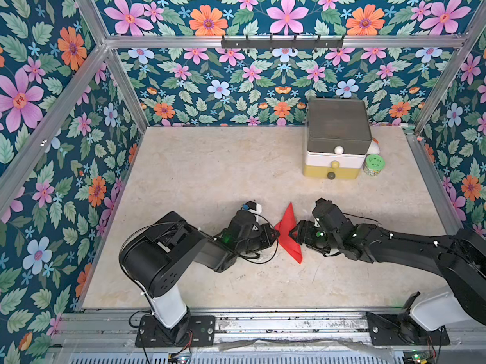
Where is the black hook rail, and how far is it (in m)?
(247, 43), 0.946 m
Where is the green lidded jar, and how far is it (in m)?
(374, 164), 1.045 m
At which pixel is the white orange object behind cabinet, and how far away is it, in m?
(374, 148), 1.095 m
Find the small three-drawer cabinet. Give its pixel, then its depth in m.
(338, 135), 0.918 m
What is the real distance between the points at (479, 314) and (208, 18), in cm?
97.1
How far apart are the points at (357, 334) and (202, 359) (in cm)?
40.5
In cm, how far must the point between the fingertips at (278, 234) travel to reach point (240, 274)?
17.0
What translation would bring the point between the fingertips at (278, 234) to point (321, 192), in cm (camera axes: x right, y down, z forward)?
15.9, -12.3, 10.5
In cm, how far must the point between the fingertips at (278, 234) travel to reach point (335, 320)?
28.3
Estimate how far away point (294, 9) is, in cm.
88.0
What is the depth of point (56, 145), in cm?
77.4
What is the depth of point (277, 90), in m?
1.13
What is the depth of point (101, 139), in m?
0.97
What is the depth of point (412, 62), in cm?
103.2
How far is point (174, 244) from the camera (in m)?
0.54
